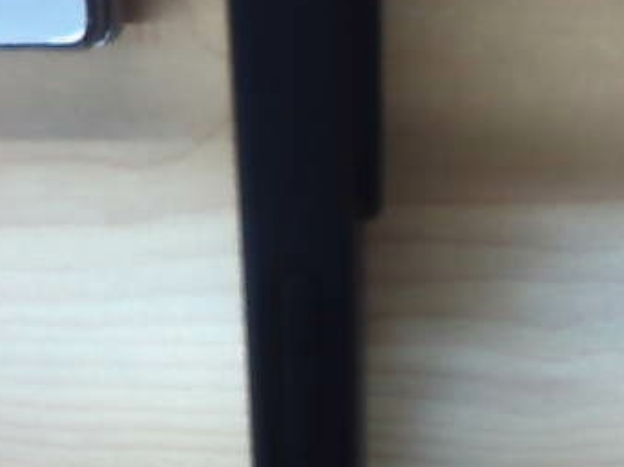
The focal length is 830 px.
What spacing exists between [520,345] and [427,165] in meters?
0.040

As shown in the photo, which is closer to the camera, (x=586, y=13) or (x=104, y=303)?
(x=586, y=13)

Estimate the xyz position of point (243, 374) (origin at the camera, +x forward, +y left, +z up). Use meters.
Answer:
(0.168, 0.014, -0.028)

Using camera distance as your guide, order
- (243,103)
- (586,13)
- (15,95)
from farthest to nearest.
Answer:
(15,95), (586,13), (243,103)

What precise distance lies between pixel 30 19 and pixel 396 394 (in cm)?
9.3

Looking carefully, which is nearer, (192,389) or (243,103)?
(243,103)

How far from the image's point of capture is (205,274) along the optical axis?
164 millimetres

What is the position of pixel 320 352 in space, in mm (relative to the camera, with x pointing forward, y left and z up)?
(65, -1, -9)

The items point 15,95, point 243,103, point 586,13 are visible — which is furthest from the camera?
point 15,95

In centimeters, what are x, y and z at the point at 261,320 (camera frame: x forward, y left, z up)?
(6.5, 0.4, -0.7)

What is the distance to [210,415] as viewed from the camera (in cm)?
17.1

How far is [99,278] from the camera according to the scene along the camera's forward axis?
0.549 ft

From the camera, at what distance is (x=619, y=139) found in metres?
0.144

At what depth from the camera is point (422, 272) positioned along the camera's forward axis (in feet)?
0.513

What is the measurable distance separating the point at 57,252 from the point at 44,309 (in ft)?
0.041

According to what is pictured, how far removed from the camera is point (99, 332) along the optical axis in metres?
0.171

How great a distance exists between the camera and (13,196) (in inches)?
6.53

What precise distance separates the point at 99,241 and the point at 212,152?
29mm

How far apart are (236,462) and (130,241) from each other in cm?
5.0

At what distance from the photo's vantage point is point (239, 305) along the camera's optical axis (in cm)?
16.5

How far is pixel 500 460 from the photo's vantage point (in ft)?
0.537

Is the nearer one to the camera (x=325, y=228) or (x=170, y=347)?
(x=325, y=228)

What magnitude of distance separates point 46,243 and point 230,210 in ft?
0.121
